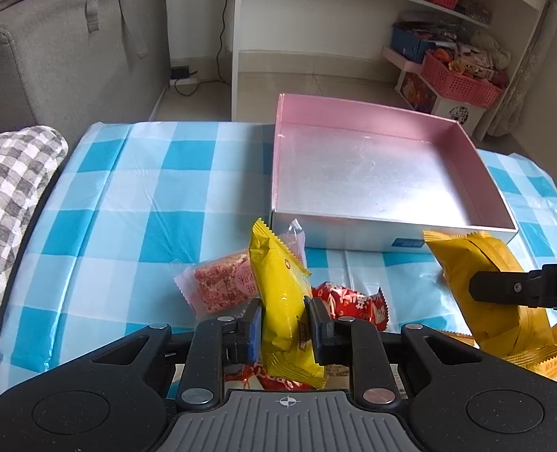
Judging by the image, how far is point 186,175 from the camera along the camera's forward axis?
313mm

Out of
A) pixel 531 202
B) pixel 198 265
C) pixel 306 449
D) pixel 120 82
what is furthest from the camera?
pixel 120 82

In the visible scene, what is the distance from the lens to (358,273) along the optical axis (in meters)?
0.265

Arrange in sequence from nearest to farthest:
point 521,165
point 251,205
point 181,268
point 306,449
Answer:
point 306,449
point 181,268
point 251,205
point 521,165

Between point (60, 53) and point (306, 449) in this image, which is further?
point (60, 53)

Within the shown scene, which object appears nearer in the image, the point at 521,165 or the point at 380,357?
the point at 380,357

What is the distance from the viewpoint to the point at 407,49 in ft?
3.237

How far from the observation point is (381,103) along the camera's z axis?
3.626 ft

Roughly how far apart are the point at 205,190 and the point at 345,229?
0.143 metres

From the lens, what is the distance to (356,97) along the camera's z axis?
110.7 cm

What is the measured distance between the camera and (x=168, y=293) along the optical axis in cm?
23.4

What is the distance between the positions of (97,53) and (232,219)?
0.433 meters

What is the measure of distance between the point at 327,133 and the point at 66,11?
0.430 meters

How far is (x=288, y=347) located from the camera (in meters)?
0.120

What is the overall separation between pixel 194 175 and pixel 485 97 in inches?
42.54

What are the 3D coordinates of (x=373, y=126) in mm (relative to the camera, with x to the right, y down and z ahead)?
(125, -132, 383)

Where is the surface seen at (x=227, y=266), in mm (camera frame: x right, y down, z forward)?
(-35, 28, 214)

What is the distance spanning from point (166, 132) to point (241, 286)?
0.241m

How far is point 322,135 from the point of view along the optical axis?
37.7 centimetres

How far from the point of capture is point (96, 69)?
1.410 feet

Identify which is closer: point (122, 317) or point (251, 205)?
point (122, 317)

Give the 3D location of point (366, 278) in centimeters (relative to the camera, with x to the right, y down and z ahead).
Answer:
(7.7, 4.6, 26.2)

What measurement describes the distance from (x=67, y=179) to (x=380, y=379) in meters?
0.366
